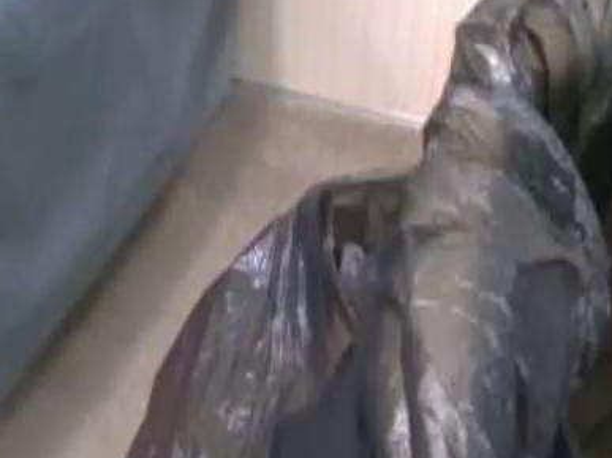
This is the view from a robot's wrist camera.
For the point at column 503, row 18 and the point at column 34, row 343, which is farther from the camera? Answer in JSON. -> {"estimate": "point at column 34, row 343"}
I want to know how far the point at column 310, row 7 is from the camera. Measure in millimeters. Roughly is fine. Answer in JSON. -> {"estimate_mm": 1096}
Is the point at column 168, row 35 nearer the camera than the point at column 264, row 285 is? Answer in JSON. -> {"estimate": false}
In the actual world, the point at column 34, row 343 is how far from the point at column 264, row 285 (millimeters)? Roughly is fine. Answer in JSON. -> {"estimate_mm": 522}
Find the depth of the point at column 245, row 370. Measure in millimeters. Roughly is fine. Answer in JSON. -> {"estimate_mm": 170}
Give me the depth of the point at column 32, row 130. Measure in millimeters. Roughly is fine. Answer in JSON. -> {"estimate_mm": 586}
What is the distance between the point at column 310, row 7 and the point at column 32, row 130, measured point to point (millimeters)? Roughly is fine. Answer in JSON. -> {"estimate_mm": 576}
